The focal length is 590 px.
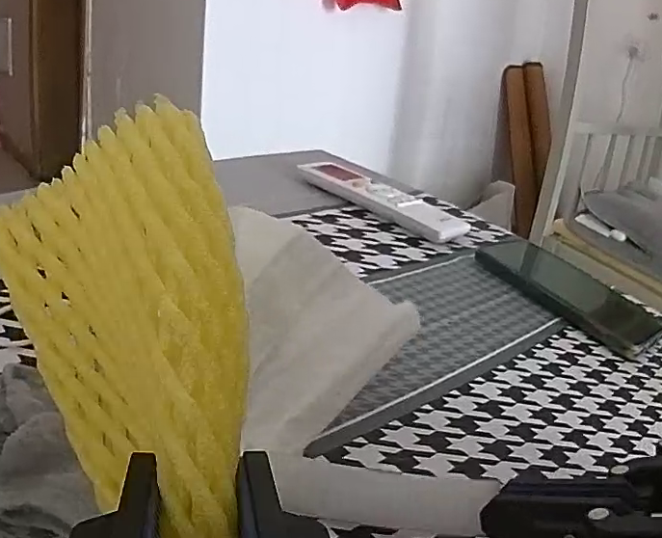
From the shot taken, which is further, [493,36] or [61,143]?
[61,143]

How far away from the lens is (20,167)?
9.236ft

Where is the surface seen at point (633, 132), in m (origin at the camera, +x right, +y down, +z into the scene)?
(1.047, -0.466, 1.798)

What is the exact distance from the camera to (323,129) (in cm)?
172.2

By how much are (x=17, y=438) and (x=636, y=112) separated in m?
2.40

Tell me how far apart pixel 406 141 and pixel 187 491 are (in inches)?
77.51

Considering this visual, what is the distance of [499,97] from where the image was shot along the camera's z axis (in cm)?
226.7

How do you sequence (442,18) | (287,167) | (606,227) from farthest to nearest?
(442,18)
(606,227)
(287,167)

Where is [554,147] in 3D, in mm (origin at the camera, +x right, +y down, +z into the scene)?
(585, -313, 1435)

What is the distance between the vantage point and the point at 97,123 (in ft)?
6.42

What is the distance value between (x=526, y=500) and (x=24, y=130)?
310.9 centimetres

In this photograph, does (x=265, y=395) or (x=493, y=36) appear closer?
(x=265, y=395)

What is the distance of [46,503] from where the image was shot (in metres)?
0.18

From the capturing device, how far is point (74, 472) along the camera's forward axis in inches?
7.66

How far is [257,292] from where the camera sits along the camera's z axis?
9.51 inches

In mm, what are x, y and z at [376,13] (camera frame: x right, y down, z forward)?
(165, -762, 1676)

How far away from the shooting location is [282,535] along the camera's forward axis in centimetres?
8.7

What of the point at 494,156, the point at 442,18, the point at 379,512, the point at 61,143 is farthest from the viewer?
the point at 61,143

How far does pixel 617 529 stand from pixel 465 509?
6.8 centimetres

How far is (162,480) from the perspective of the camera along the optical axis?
0.316ft

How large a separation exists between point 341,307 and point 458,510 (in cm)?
9.7

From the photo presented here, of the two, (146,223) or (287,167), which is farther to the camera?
(287,167)

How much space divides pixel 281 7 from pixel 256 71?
0.625 ft
